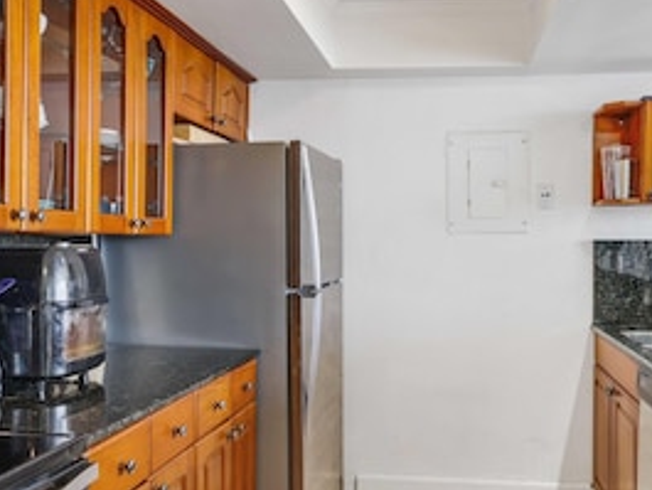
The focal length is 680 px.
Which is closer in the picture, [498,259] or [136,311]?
[136,311]

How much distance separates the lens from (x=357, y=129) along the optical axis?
340cm

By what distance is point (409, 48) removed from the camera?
3136 millimetres

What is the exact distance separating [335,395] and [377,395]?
1.33 ft

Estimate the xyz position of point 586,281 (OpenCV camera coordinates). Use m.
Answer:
(1.27, 0.18, 3.21)

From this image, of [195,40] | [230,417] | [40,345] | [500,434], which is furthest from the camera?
[500,434]

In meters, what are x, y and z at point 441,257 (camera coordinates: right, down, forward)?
(0.58, 0.06, 3.33)

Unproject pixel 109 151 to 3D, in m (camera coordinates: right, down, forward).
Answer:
(-0.66, -0.29, 2.20)

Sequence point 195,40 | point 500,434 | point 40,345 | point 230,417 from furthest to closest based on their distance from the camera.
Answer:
point 500,434
point 195,40
point 230,417
point 40,345

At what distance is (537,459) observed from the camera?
3.25m

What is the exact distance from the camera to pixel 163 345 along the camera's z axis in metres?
2.54

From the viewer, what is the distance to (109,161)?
2.20 metres

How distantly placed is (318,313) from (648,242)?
170 centimetres

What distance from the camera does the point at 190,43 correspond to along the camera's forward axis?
2.77m

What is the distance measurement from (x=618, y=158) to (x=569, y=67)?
49 centimetres

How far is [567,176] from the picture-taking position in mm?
3222

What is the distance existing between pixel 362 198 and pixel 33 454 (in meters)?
2.34

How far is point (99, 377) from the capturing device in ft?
6.54

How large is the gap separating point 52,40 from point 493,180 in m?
2.08

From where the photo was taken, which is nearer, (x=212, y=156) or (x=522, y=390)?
(x=212, y=156)

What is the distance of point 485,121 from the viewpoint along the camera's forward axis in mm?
3283

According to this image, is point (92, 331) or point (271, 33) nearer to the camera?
point (92, 331)

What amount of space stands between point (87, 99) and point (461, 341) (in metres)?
2.07
